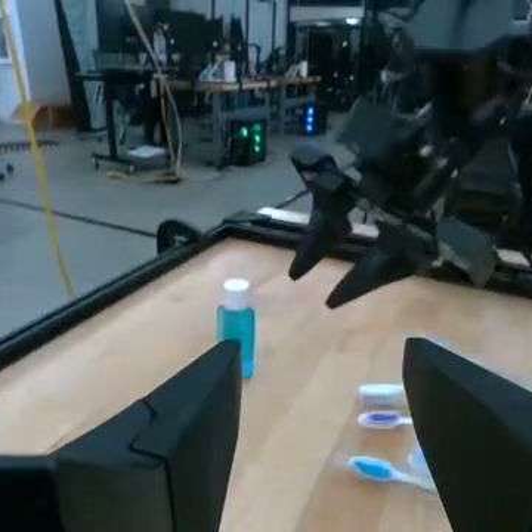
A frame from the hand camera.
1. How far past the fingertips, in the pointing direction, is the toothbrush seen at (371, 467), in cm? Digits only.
16.6
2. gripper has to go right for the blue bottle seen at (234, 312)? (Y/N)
N
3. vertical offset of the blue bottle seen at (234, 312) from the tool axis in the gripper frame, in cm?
11.8 down
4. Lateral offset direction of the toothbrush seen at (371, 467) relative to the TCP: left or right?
right
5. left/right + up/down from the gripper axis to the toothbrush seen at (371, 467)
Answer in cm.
5.5 right and 18.4 down
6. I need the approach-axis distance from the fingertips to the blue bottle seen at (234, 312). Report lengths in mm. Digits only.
276
